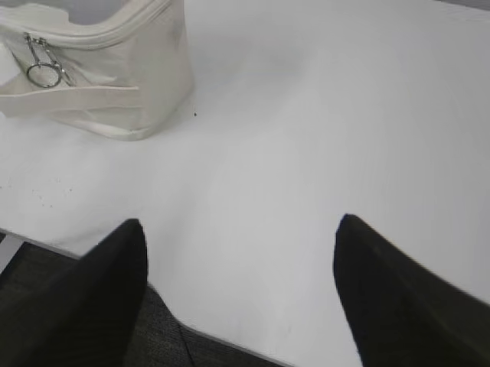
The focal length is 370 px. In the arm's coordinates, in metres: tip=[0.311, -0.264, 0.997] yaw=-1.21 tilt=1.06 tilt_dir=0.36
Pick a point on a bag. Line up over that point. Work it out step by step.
Bag: pixel (102, 66)
Where the gripper would land: (241, 365)
Gap right in the image ≈ -0.123 m
Gap up in the image ≈ 0.232 m
Image right, in the arm's axes = (cos(yaw), sin(yaw)) = (cos(-1.21), sin(-1.21)) = (0.353, -0.936)
Image up, in the arm's axes = (-sin(yaw), cos(yaw)) = (0.936, 0.353)
Move = gap right × image right + gap up × image up = -0.123 × (0.353, -0.936) + 0.232 × (0.936, 0.353) = (0.174, 0.197) m
Target = tip + move = (0.311, -0.264) + (0.174, 0.197) = (0.485, -0.067) m
Length of the move = √(0.174² + 0.197²) = 0.263 m
Already lined up (within 0.02 m)? 0.263 ≥ 0.02, so no
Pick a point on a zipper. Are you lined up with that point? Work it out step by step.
Zipper: pixel (118, 34)
Where the gripper would land: (241, 365)
Gap right in the image ≈ -0.102 m
Gap up in the image ≈ 0.237 m
Image right, in the arm's axes = (cos(yaw), sin(yaw)) = (cos(-1.21), sin(-1.21)) = (0.353, -0.936)
Image up, in the arm's axes = (-sin(yaw), cos(yaw)) = (0.936, 0.353)
Move = gap right × image right + gap up × image up = -0.102 × (0.353, -0.936) + 0.237 × (0.936, 0.353) = (0.186, 0.179) m
Target = tip + move = (0.311, -0.264) + (0.186, 0.179) = (0.497, -0.085) m
Length of the move = √(0.186² + 0.179²) = 0.258 m
Lined up (within 0.02 m)? 0.258 ≥ 0.02, so no
